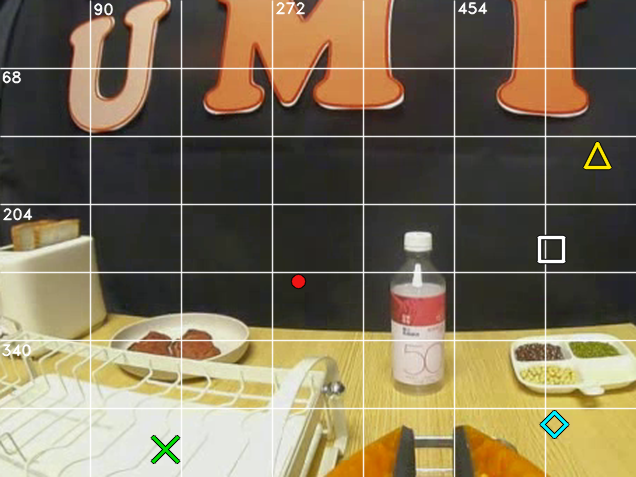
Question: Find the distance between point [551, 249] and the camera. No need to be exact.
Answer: About 64 centimetres from the camera.

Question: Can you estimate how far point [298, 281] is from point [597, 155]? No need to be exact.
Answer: approx 54 centimetres

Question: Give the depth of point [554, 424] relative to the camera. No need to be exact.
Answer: It's roughly 34 centimetres from the lens.

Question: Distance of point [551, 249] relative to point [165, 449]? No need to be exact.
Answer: About 61 centimetres, straight-line.

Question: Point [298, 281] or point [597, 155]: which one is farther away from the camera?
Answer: Point [298, 281], by depth.

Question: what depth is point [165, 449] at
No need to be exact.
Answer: Somewhere near 34 centimetres.

